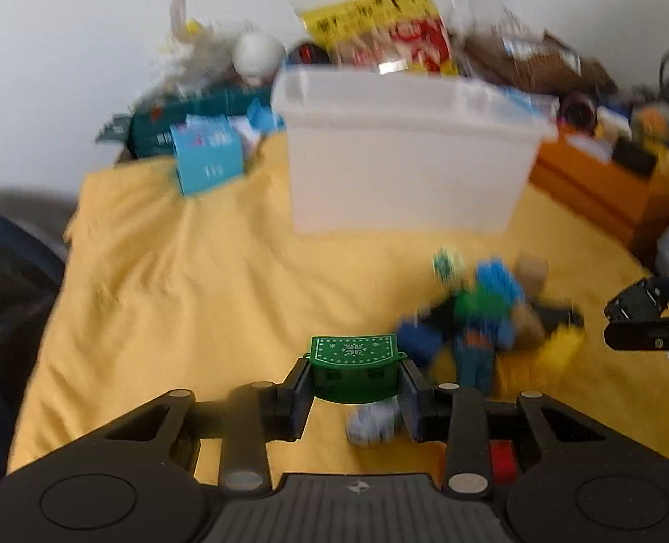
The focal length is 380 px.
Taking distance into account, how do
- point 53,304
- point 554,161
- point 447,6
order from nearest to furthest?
1. point 554,161
2. point 53,304
3. point 447,6

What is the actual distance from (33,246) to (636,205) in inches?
37.89

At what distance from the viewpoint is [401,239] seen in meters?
0.366

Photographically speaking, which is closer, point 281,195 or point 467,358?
point 467,358

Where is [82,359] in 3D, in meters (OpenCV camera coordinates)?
(-0.176, 0.059, 0.216)

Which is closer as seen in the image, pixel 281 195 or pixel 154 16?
pixel 281 195

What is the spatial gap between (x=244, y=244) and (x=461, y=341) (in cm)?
20.5

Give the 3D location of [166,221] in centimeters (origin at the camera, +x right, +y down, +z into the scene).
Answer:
(-17.7, -5.3, 37.1)

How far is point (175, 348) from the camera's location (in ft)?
0.797

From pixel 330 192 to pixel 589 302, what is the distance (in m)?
0.265

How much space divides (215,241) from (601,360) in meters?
0.353

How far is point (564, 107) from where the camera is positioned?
525mm

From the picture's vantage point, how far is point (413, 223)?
369mm

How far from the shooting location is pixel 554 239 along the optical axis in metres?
0.376

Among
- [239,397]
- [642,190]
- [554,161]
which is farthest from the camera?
[554,161]

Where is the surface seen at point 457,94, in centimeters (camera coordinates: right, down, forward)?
(15.2, -22.5, 42.5)

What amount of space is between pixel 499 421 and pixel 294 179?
0.283 meters

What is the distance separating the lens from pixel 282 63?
0.595 m

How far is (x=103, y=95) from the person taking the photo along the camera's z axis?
59.1 centimetres

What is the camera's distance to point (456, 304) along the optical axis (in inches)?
10.23

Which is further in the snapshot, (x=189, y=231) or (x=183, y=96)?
(x=183, y=96)

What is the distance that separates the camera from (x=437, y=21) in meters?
0.556

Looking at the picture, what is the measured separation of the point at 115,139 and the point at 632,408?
27.62 inches
